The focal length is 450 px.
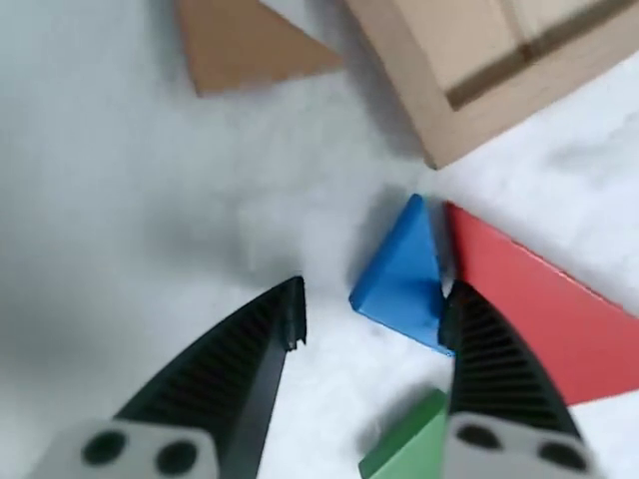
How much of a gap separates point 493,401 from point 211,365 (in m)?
0.056

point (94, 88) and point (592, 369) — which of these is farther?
point (592, 369)

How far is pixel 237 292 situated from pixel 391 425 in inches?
2.47

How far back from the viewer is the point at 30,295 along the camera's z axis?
0.384 ft

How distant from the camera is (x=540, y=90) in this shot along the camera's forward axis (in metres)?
0.105

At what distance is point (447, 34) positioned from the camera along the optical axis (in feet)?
0.362

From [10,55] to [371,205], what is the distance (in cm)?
9.3

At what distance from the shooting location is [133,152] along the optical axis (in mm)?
112

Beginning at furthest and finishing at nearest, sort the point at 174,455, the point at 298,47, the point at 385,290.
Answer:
the point at 385,290 → the point at 298,47 → the point at 174,455

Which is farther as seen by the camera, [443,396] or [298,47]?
[443,396]

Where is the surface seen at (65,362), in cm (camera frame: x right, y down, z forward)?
(-7.1, 3.3, 12.2)

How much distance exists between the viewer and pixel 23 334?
0.391ft

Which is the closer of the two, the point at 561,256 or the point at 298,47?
the point at 298,47

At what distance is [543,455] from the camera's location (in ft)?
0.235

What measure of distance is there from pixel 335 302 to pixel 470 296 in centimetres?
3.6

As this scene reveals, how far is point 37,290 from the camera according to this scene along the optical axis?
11.7cm

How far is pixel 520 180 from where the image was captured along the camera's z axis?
12.3 centimetres

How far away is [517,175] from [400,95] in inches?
1.69

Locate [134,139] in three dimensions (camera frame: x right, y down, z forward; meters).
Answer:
(-0.048, -0.025, 0.111)

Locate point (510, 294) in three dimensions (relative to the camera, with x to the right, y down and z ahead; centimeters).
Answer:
(4.9, 1.5, 12.2)

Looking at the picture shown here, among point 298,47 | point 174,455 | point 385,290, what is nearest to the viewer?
point 174,455

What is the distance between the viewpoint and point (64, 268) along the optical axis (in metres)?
0.116

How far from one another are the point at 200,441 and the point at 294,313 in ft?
0.139
